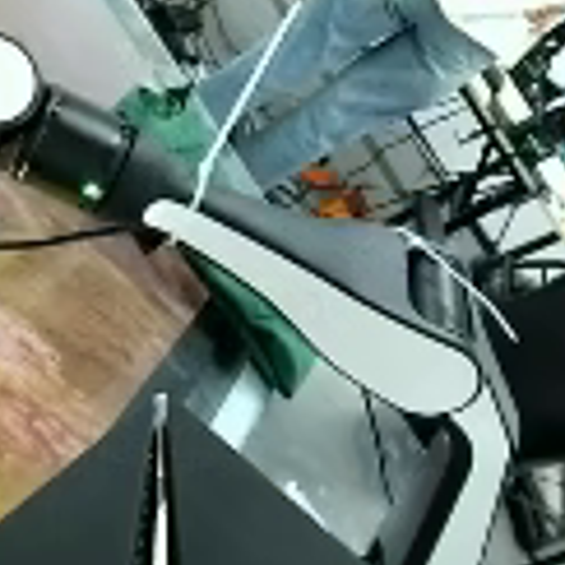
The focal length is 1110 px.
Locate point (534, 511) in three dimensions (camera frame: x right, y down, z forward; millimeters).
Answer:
(668, 612, 3069)

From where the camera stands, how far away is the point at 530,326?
80.09 inches

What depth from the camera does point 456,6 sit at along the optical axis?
6.940 feet

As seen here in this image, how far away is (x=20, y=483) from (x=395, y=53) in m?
1.729

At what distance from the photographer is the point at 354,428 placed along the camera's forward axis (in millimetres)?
1220

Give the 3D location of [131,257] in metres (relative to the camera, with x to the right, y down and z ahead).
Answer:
(-0.134, -0.023, 0.983)

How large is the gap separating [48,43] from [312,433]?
18.20 inches

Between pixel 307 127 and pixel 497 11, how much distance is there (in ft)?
1.546

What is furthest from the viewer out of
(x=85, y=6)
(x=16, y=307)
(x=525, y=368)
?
(x=525, y=368)

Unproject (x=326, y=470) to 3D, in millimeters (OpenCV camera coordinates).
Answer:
(43, 186, 1119)

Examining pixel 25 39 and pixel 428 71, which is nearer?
pixel 25 39

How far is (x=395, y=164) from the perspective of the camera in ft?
11.345

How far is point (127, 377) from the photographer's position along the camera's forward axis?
2.933ft

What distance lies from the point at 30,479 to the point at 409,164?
2859mm

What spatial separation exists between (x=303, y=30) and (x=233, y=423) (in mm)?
1482

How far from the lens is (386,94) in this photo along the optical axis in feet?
7.648

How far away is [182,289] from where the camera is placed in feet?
3.406

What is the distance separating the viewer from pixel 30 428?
0.761 m

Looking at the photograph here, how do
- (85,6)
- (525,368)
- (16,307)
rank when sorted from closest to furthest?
(16,307), (85,6), (525,368)

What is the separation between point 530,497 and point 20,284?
8.100ft

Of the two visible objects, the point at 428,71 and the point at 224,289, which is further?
the point at 428,71

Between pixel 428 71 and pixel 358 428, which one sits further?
pixel 428 71

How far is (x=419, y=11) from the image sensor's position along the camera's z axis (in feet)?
7.256
